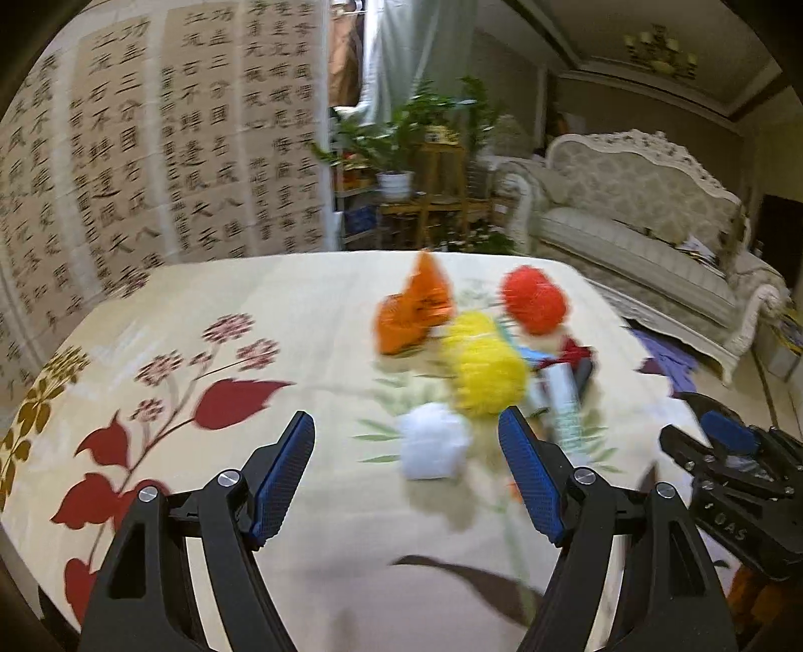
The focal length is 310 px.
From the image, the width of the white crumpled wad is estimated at 3.9 centimeters.
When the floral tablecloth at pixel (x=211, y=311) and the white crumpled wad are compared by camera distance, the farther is the floral tablecloth.
